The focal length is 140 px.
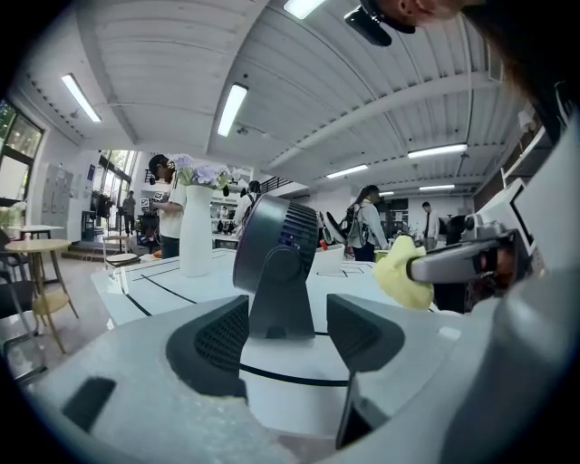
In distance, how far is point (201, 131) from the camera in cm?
220.6

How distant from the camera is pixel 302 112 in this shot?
77.06 inches

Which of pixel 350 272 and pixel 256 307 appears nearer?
pixel 256 307

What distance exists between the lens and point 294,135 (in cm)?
263.1

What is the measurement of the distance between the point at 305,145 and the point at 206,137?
222.9 cm

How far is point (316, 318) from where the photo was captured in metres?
0.20

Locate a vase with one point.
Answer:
(198, 231)

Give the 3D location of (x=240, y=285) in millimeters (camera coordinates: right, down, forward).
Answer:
(-56, 65, 144)

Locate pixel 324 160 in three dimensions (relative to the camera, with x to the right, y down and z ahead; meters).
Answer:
(0.993, -1.918, 3.620)

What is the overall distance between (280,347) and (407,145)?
3.91 meters

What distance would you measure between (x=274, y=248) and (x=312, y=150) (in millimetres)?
3667

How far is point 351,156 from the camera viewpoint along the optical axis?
3.21 metres

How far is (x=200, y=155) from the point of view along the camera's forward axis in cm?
291.3

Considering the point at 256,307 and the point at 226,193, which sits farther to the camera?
the point at 226,193

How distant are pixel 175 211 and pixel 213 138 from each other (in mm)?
2728

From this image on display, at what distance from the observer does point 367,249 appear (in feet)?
5.29

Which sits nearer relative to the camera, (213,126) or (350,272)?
(350,272)

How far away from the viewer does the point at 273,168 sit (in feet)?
13.41
